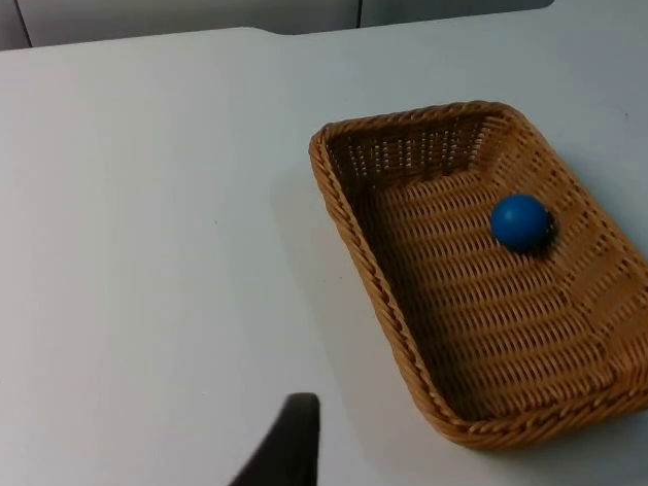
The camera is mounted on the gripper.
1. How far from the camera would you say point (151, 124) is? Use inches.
Approximately 24.9 inches.
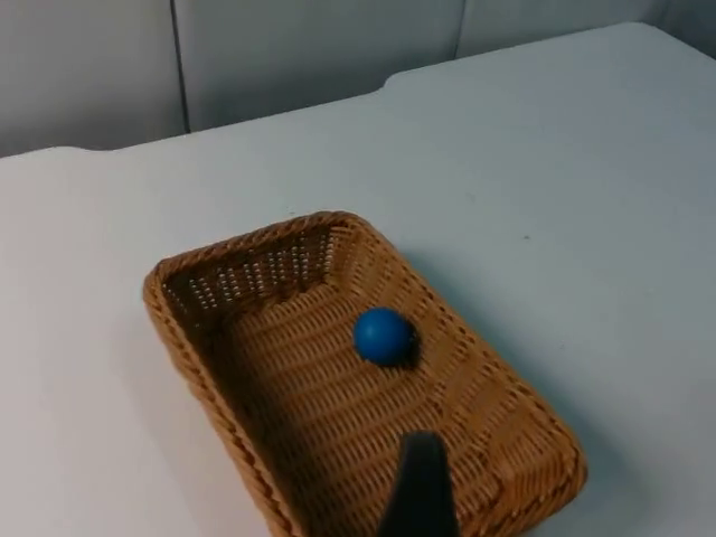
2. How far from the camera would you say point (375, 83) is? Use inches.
Approximately 37.2 inches.
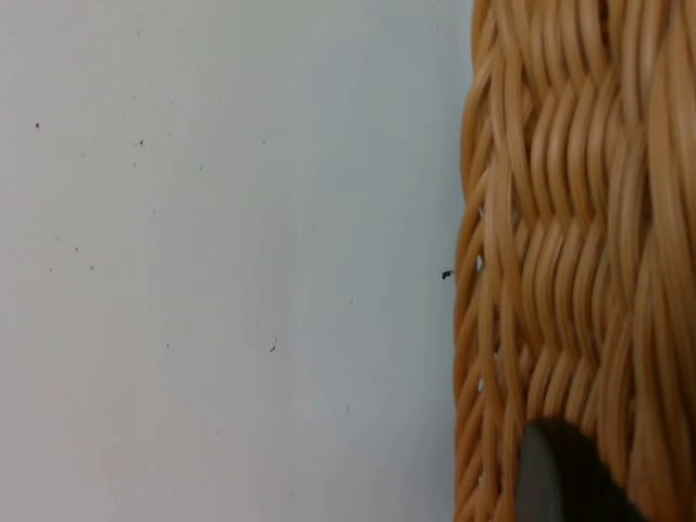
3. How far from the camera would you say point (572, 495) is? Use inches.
Approximately 3.4 inches.
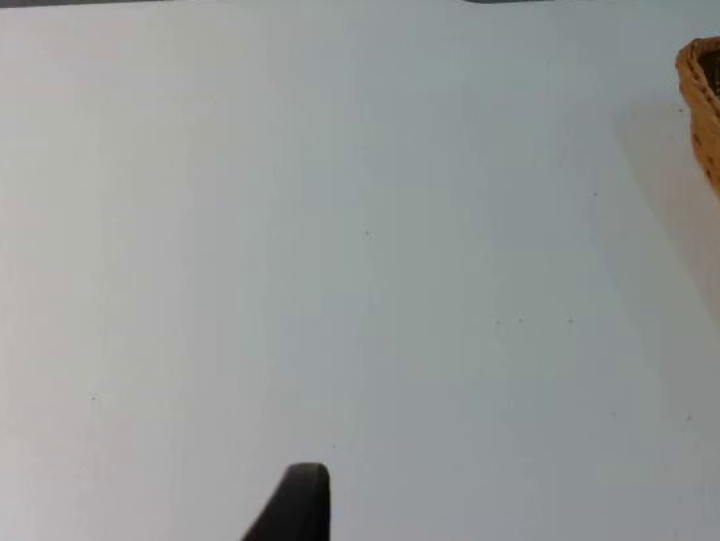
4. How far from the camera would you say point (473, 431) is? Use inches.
Approximately 17.7 inches.
